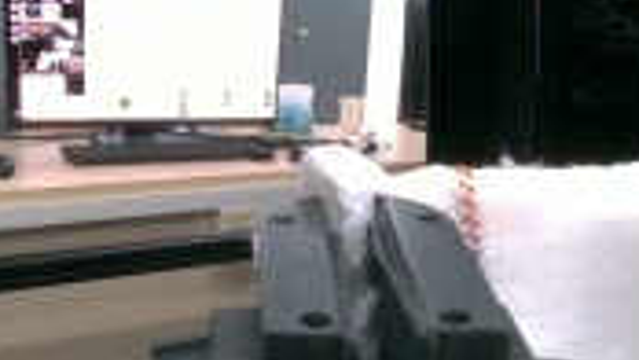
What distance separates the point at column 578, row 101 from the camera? The camera is 1.49 m from the point at column 578, row 101.
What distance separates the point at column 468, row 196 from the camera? The camera is 0.12 m from the point at column 468, row 196.
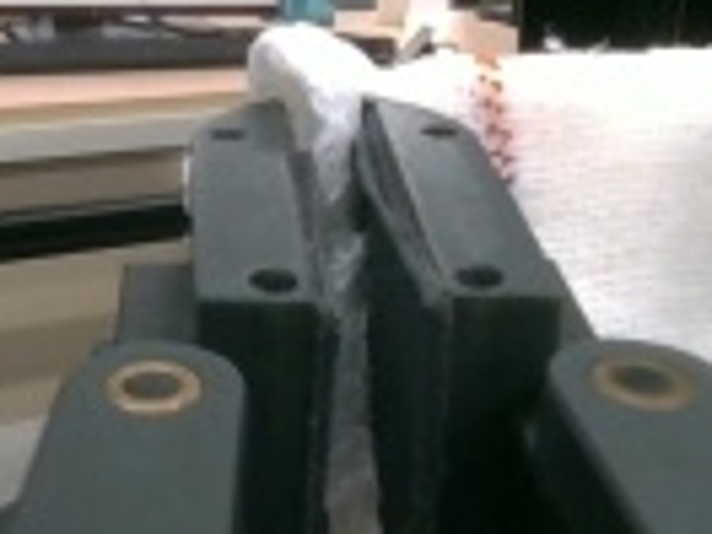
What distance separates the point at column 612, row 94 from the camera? The camera is 0.13 m from the point at column 612, row 94.
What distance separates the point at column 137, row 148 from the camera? The camera is 1.40 m from the point at column 137, row 148.
